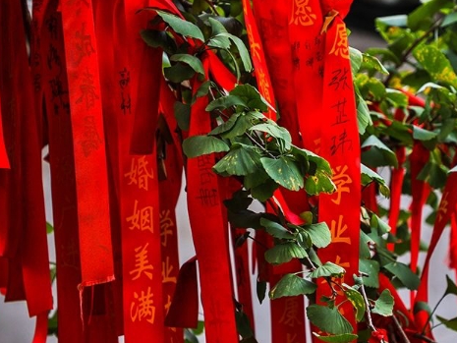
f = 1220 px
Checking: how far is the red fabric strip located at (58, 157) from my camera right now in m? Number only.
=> 1.6
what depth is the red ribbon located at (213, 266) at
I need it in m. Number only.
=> 1.4
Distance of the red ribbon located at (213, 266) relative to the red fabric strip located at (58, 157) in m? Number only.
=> 0.3
